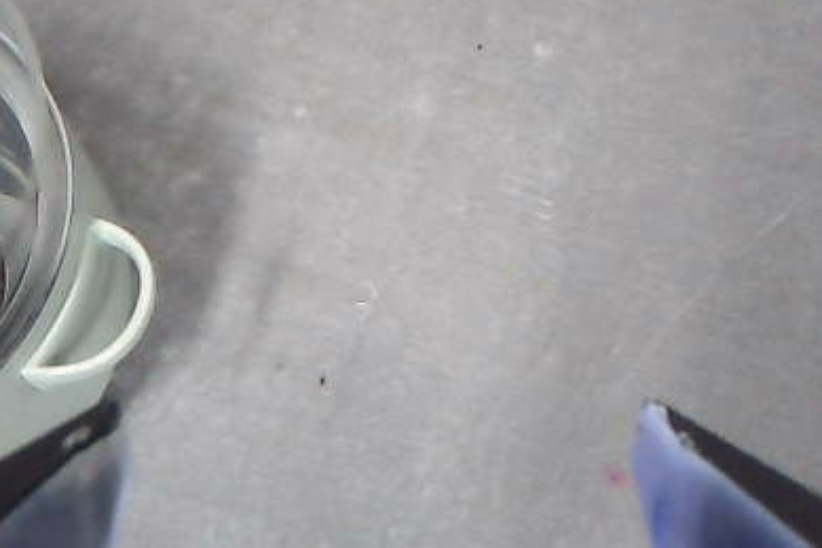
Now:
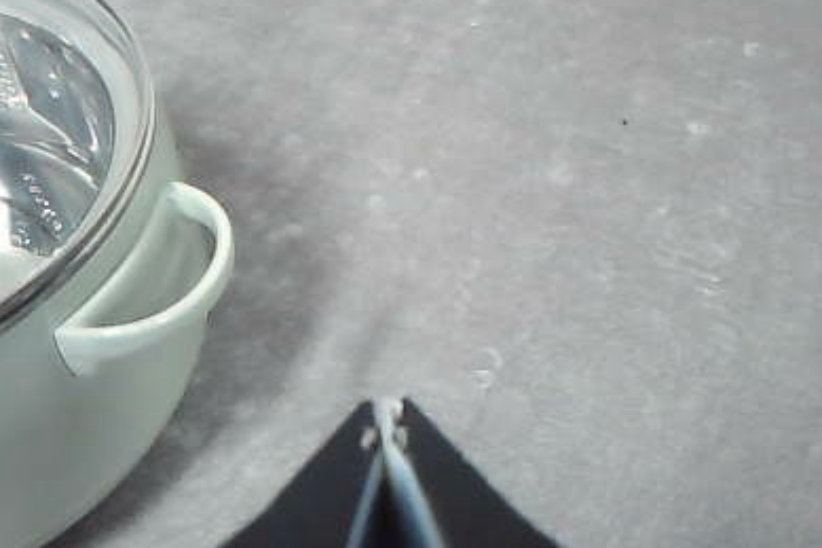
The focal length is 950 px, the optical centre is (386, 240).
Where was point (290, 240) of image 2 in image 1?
[190, 188]
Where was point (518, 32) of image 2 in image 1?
out of view
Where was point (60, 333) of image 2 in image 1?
[26, 372]
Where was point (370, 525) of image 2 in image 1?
on the gripper
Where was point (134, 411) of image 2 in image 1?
[84, 392]
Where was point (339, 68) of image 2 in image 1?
out of view
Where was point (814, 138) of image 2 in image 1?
[640, 56]
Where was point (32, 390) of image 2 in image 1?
[7, 412]
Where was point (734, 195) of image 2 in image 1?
[569, 119]
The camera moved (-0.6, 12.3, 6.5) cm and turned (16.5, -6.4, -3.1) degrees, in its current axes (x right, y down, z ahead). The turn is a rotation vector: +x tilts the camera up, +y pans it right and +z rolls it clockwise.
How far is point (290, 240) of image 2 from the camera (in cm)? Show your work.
In image 1: (190, 188)
Lens distortion: small
With the camera's turn undone = (190, 188) rotated by (-16.5, 6.4, 3.1) degrees = (291, 457)
Shift in y = 457 - 240 = 217 px
Pixels from centre = 457 - 240 = 217 px
Depth = (focal length · move down - pixels from centre · move ahead) / shift = (950 · 12.3 - 217 · 6.5) / 217 = (11685 - 1410.5) / 217 = 10274.5 / 217 = 47.3 cm
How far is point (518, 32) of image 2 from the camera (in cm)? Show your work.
In image 1: out of view, so can't triangulate
Depth by eye ≈ 59.0 cm
